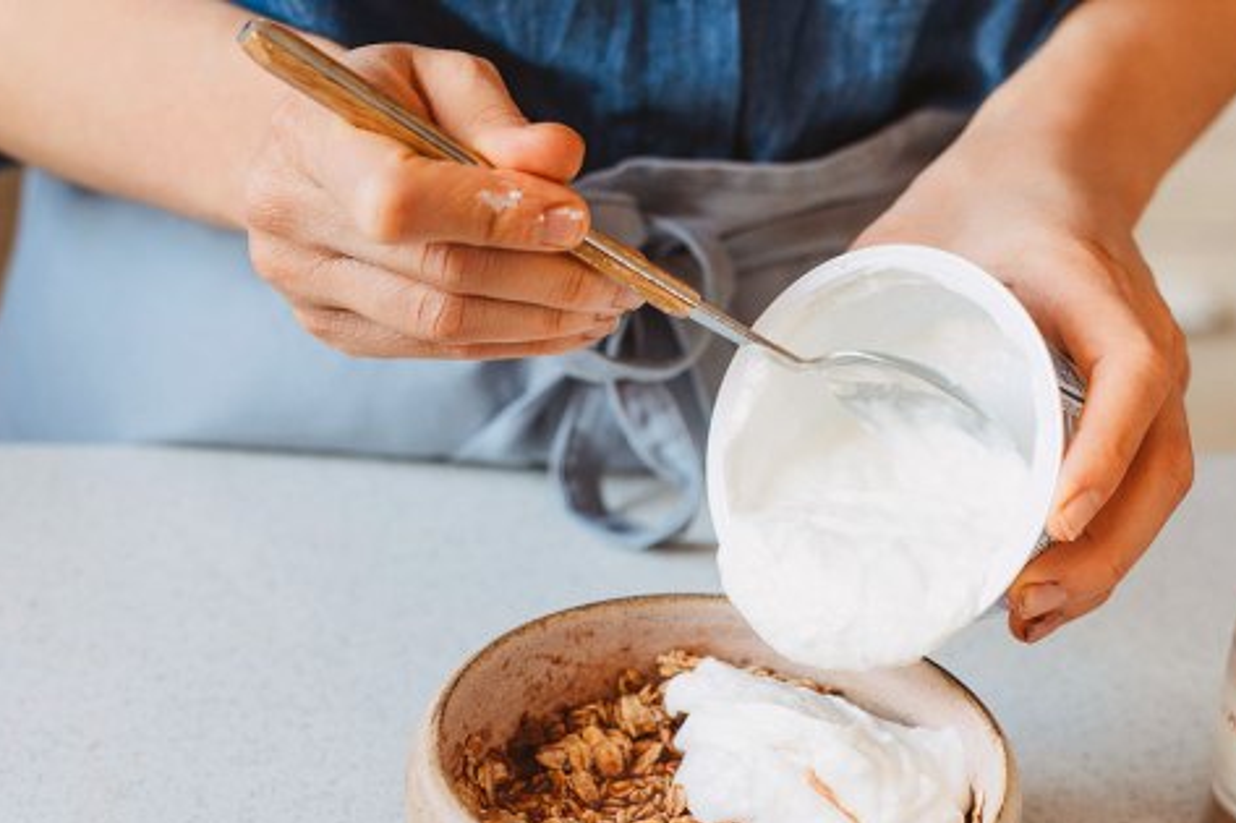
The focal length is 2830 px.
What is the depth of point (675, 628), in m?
0.766
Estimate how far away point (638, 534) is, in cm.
92.1
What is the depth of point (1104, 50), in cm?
89.3
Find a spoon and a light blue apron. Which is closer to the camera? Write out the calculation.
Spoon: pixel (589, 249), depth ≈ 69.4 cm
Light blue apron: pixel (273, 385), depth ≈ 96.5 cm
Depths: 69.4 < 96.5
Closer: spoon
